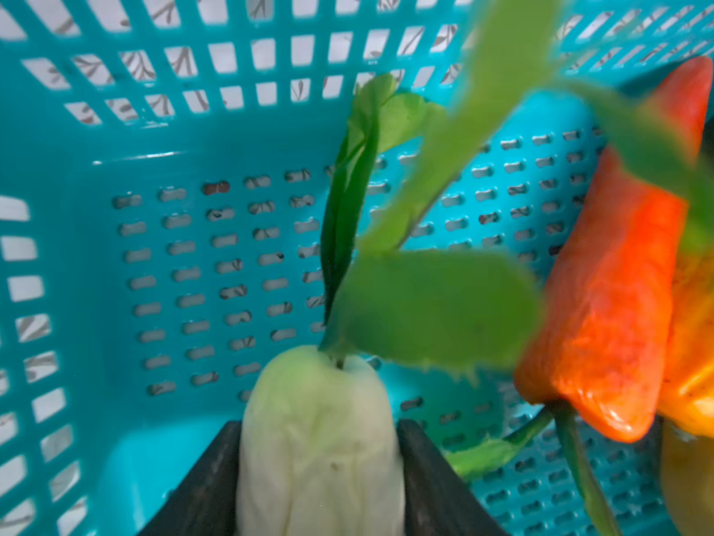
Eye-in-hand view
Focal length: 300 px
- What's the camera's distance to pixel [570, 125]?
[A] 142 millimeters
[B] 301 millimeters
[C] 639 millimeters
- A
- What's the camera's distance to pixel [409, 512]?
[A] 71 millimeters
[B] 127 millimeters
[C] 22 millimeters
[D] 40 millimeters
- A
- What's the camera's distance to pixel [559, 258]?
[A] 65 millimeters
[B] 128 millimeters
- B
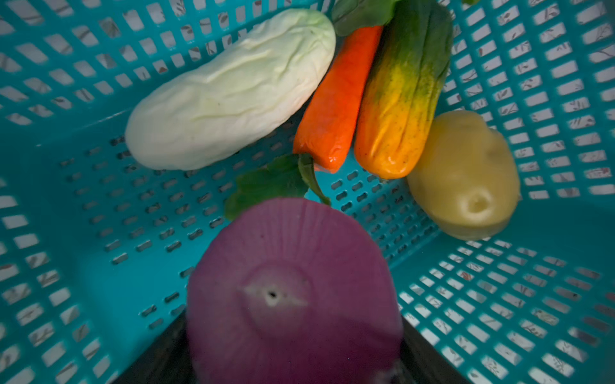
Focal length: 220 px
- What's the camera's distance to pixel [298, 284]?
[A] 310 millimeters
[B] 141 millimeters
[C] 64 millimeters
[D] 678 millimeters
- C
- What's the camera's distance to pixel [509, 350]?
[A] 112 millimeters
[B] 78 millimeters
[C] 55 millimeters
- A
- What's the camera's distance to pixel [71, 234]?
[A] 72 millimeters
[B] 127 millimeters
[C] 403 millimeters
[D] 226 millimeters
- B
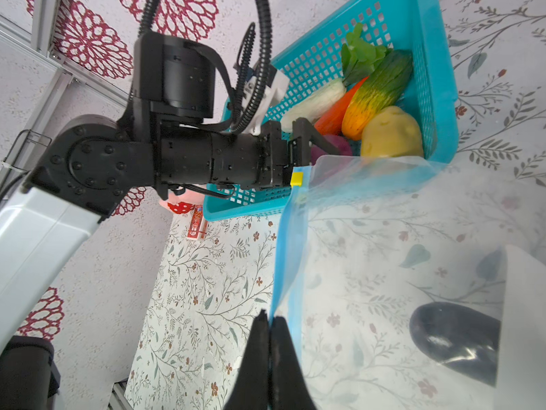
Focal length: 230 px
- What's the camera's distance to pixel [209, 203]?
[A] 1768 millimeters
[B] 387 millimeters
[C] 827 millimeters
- B
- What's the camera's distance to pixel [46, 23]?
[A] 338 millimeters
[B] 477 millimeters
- B
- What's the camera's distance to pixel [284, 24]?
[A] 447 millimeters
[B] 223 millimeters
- A
